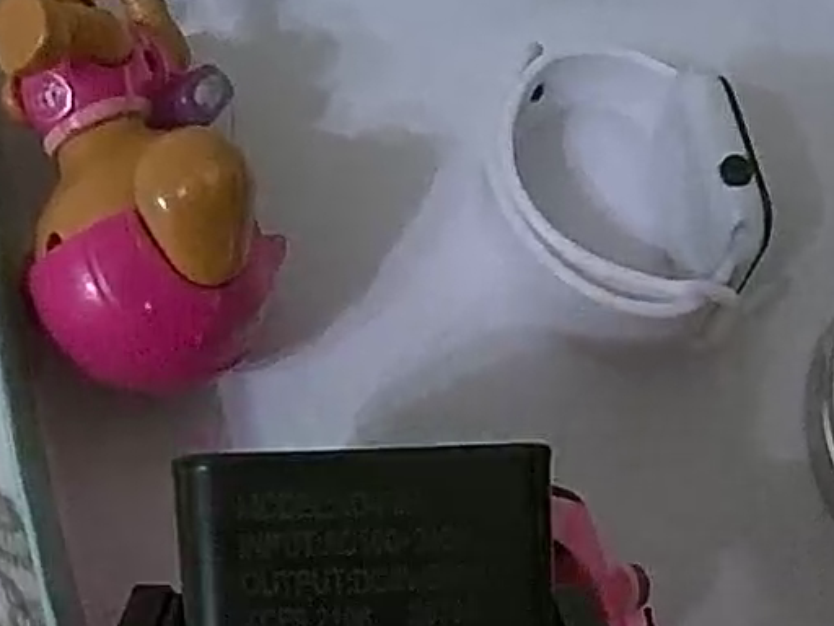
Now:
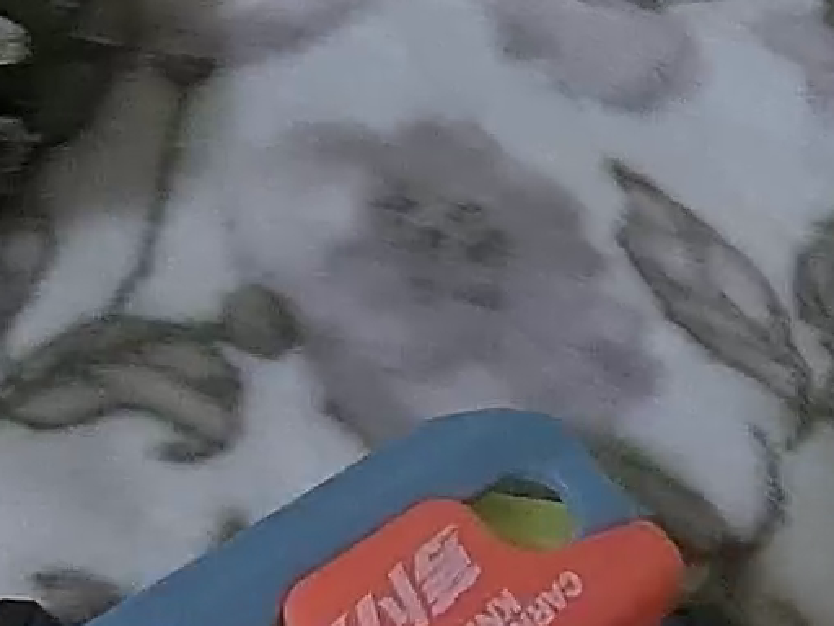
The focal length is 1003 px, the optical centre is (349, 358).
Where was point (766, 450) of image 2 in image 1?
out of view
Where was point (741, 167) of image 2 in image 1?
out of view
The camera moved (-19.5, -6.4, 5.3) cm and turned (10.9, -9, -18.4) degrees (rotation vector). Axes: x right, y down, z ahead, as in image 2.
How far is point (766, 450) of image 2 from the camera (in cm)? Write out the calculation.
In image 1: out of view, so can't triangulate
Depth by eye ~ 15.0 cm
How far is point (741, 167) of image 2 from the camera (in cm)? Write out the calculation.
In image 1: out of view, so can't triangulate
Depth by eye ~ 18.4 cm
